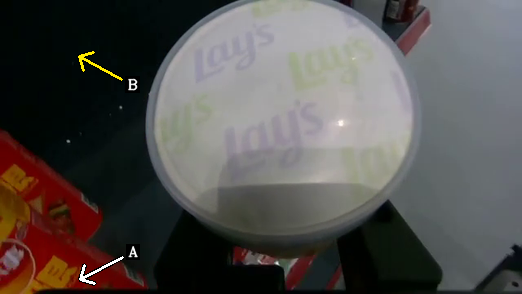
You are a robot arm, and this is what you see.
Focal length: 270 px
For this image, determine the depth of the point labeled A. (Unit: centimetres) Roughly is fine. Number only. 19
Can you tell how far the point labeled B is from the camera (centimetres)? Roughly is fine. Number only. 40
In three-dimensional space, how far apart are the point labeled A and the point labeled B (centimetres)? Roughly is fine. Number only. 35
